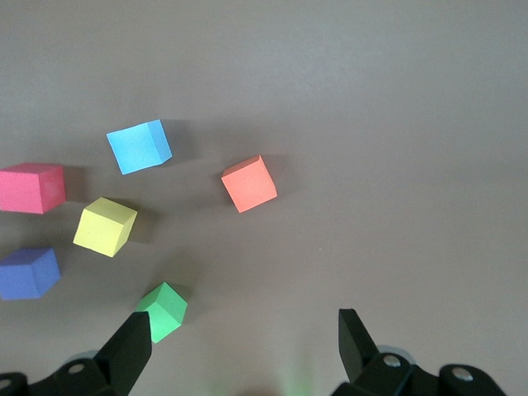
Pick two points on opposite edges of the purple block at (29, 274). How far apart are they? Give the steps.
Physical span ≈ 8.4 cm
Edges: (28, 248), (30, 298)
Span in the image = sqrt((30 - 28)^2 + (298 - 248)^2) = 50 px
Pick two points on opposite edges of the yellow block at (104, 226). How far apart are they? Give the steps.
Physical span ≈ 8.1 cm
Edges: (95, 251), (113, 202)
Span in the image = sqrt((113 - 95)^2 + (251 - 202)^2) = 52 px
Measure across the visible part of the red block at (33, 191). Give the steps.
Physical span ≈ 7.5 cm
Edges: (33, 163), (33, 212)
Span in the image = 212 - 163 = 49 px
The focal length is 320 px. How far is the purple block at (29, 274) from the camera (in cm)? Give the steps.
Distance from the camera = focal length * physical span / span in the image = 320 * 8.4 / 50 = 53.8 cm
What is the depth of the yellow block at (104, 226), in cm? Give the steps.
Distance from the camera = focal length * physical span / span in the image = 320 * 8.1 / 52 = 49.8 cm
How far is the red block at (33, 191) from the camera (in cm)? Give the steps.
Distance from the camera = focal length * physical span / span in the image = 320 * 7.5 / 49 = 49.0 cm
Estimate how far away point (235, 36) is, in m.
0.455
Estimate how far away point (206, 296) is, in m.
0.587
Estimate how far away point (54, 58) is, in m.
0.455
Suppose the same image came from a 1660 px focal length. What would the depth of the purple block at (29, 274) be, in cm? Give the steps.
Distance from the camera = focal length * physical span / span in the image = 1660 * 8.4 / 50 = 278.9 cm
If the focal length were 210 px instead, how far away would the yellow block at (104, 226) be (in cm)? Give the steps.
Distance from the camera = focal length * physical span / span in the image = 210 * 8.1 / 52 = 32.7 cm
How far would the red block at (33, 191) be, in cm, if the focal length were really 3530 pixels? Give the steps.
Distance from the camera = focal length * physical span / span in the image = 3530 * 7.5 / 49 = 540.3 cm
